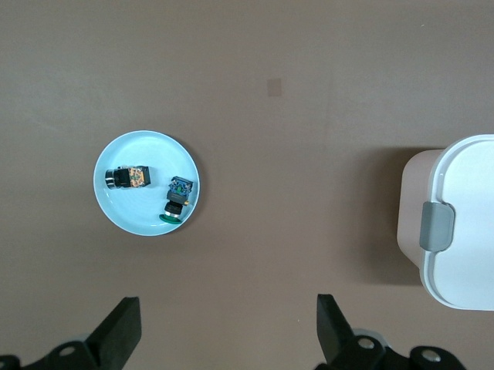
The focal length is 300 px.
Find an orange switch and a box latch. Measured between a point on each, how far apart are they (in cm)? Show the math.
Orange switch: pixel (127, 177), depth ~ 50.6 cm
Box latch: pixel (437, 227), depth ~ 38.0 cm
Offset across the image ~ 45.2 cm
Depth offset = 50.6 - 38.0 = 12.6 cm
Distance = sqrt(offset across the image**2 + depth offset**2) = sqrt(45.2**2 + 12.6**2) = 46.9 cm
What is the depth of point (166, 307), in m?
0.57
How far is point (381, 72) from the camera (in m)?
0.50
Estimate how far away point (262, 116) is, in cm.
51.2
